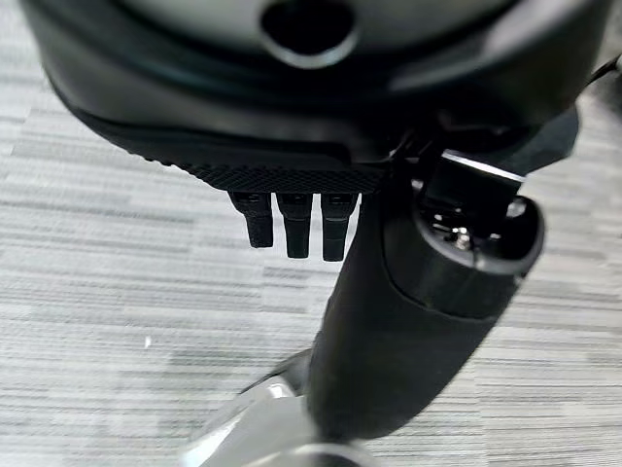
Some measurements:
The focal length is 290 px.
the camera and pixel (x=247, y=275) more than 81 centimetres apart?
no
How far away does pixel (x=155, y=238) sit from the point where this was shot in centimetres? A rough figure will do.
The camera is 59 centimetres from pixel (x=155, y=238).
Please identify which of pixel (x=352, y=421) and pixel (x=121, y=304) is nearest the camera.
The closer one is pixel (x=352, y=421).
